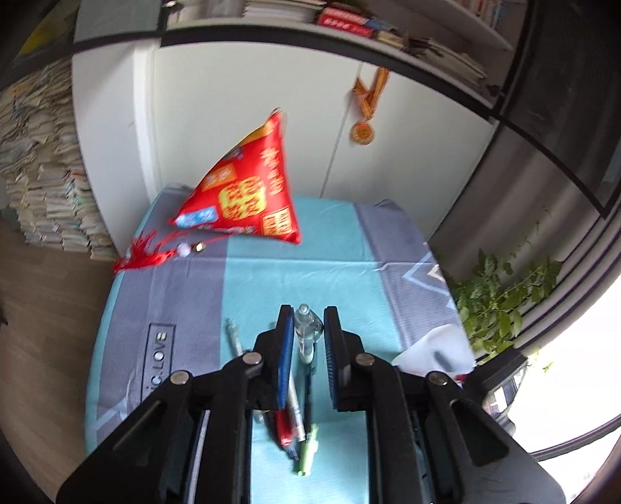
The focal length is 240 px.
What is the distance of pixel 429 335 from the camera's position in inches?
9.23

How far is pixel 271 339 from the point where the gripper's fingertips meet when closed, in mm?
43

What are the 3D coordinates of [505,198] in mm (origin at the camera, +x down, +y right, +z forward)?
(-192, 673, 609)

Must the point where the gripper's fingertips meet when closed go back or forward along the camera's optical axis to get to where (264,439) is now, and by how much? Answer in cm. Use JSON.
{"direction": "forward", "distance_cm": 6.6}

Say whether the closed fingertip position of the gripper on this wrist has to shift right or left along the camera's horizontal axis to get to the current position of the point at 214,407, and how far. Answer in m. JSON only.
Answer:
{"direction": "left", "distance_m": 0.026}

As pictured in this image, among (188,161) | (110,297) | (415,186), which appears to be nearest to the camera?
(110,297)

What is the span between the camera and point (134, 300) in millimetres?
258

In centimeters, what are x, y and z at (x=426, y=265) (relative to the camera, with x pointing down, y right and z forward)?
(2.4, 22.7, 43.3)

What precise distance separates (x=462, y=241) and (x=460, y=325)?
608mm

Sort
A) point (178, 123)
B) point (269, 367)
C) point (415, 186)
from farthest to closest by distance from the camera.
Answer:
point (415, 186)
point (178, 123)
point (269, 367)

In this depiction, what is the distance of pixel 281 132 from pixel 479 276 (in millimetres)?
611

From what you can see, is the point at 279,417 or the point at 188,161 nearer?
the point at 279,417

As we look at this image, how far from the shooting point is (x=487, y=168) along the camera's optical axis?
2.220 feet

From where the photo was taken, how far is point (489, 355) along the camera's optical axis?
0.520 meters

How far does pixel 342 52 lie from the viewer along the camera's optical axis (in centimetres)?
41.3

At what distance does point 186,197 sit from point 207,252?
160 mm

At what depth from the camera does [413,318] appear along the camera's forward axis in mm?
349

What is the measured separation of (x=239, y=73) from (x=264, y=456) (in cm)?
69.0

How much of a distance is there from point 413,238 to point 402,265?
100mm

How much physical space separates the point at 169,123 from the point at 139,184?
194 mm

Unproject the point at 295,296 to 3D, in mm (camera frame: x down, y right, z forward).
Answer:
(61, -24, 333)

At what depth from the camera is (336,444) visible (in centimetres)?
20.6

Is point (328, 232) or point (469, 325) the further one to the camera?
point (469, 325)

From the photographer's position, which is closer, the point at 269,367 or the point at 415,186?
the point at 269,367

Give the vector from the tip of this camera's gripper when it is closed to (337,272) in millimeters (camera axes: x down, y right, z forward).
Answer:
(-5, 40, 247)

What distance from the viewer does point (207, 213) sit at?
0.297m

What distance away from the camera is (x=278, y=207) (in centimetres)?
34.2
